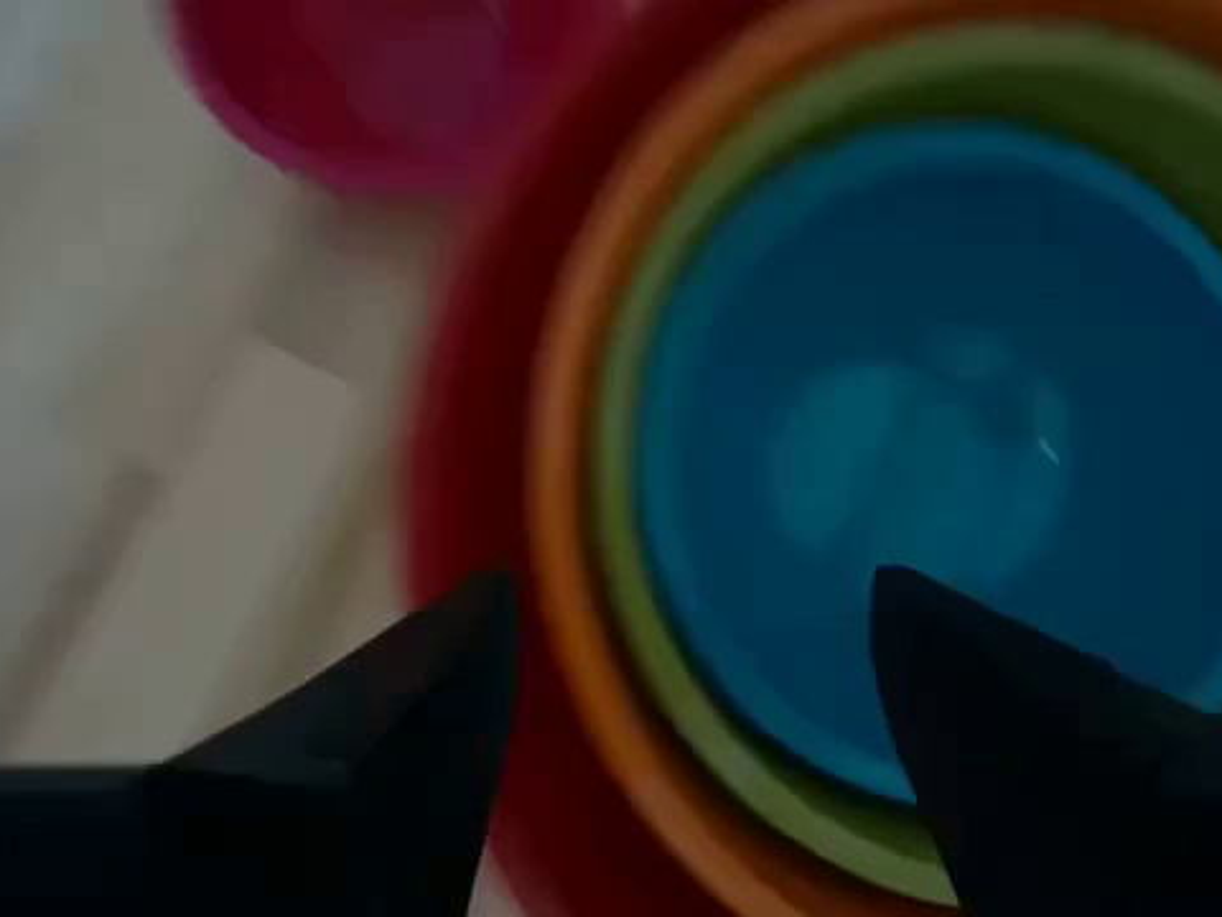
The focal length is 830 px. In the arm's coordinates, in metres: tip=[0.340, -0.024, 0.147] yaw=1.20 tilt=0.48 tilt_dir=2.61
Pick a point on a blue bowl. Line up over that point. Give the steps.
Blue bowl: pixel (968, 390)
Going straight down, the gripper lands at: (664, 598)
Error right in the image ~ 0.086 m
Error up in the image ~ 0.053 m
Image right, in the arm's axes = (cos(yaw), sin(yaw)) = (cos(1.20), sin(1.20)) = (0.362, 0.932)
Image up, in the arm's axes = (-sin(yaw), cos(yaw)) = (-0.932, 0.362)
Move = error right * image right + error up * image up = 0.086 * (0.362, 0.932) + 0.053 * (-0.932, 0.362) = (-0.018, 0.099) m
New position = tip + move = (0.340, -0.024) + (-0.018, 0.099) = (0.322, 0.075) m
Length of the move = sqrt((-0.018)**2 + 0.099**2) = 0.101 m
Lined up already (within 0.02 m)? 0.101 >= 0.02, so no
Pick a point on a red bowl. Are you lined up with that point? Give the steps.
Red bowl: pixel (380, 92)
Going straight down, the gripper lands at: (664, 598)
Error right in the image ~ -0.078 m
Error up in the image ~ 0.150 m
Image right, in the arm's axes = (cos(yaw), sin(yaw)) = (cos(1.20), sin(1.20)) = (0.362, 0.932)
Image up, in the arm's axes = (-sin(yaw), cos(yaw)) = (-0.932, 0.362)
Move = error right * image right + error up * image up = -0.078 * (0.362, 0.932) + 0.150 * (-0.932, 0.362) = (-0.168, -0.018) m
New position = tip + move = (0.340, -0.024) + (-0.168, -0.018) = (0.172, -0.042) m
Length of the move = sqrt((-0.168)**2 + (-0.018)**2) = 0.169 m
Lined up (within 0.02 m)? 0.169 >= 0.02, so no
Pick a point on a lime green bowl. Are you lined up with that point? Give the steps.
Lime green bowl: pixel (1075, 80)
Going straight down, the gripper lands at: (664, 598)
Error right in the image ~ 0.095 m
Error up in the image ~ 0.116 m
Image right, in the arm's axes = (cos(yaw), sin(yaw)) = (cos(1.20), sin(1.20)) = (0.362, 0.932)
Image up, in the arm's axes = (-sin(yaw), cos(yaw)) = (-0.932, 0.362)
Move = error right * image right + error up * image up = 0.095 * (0.362, 0.932) + 0.116 * (-0.932, 0.362) = (-0.074, 0.131) m
New position = tip + move = (0.340, -0.024) + (-0.074, 0.131) = (0.266, 0.107) m
Length of the move = sqrt((-0.074)**2 + 0.131**2) = 0.150 m
Lined up (within 0.02 m)? 0.150 >= 0.02, so no
